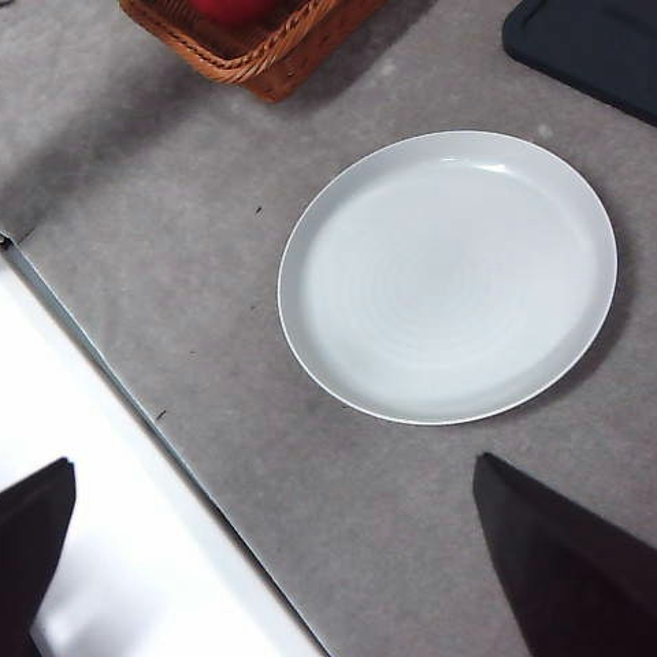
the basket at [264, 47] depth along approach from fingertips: 34.2cm
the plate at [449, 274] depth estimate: 36.1cm
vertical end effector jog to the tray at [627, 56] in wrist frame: up: 8.9cm
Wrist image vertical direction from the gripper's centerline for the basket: up
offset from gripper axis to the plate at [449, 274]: right: 10.2cm, down: 3.0cm
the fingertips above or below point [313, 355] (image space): below
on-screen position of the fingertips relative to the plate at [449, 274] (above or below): below
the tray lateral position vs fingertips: right: 21.1cm
